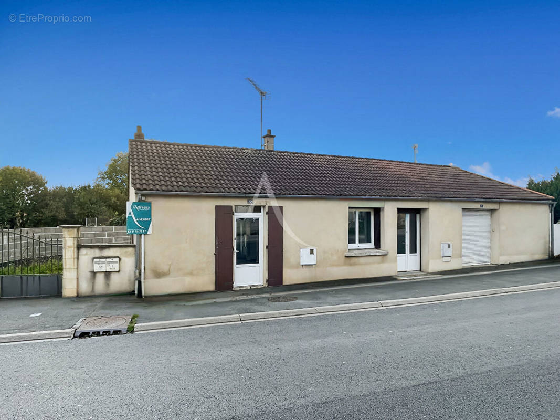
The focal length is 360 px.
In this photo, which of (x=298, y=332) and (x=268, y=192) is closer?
(x=298, y=332)

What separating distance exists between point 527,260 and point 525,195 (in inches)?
105

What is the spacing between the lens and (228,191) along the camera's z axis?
10.2 m

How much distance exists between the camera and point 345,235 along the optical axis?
11.6 metres

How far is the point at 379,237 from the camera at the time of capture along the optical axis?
12.4 m

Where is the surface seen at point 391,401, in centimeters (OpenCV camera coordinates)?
(117, 200, 379)

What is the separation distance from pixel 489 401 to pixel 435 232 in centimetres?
979

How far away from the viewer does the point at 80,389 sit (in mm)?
4246

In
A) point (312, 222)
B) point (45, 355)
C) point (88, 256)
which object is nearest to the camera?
point (45, 355)

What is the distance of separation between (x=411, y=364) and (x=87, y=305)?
7.20m

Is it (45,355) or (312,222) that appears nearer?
(45,355)

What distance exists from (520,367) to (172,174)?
29.4 feet

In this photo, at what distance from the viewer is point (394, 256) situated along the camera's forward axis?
1236 cm

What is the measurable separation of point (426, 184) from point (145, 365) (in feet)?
39.7

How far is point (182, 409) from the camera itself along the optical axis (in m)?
3.74

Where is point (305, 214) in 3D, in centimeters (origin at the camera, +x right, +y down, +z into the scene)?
(77, 14, 1114)

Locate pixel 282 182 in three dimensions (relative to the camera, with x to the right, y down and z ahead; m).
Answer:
(0.07, -0.87, 11.44)

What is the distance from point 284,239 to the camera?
1087 centimetres

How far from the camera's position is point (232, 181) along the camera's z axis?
1079 centimetres

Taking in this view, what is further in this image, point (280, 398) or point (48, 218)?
point (48, 218)

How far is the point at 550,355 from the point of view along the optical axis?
5.00 m

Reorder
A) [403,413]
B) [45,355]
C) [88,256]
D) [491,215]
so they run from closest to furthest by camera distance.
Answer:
[403,413] < [45,355] < [88,256] < [491,215]

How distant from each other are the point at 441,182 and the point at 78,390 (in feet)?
45.6
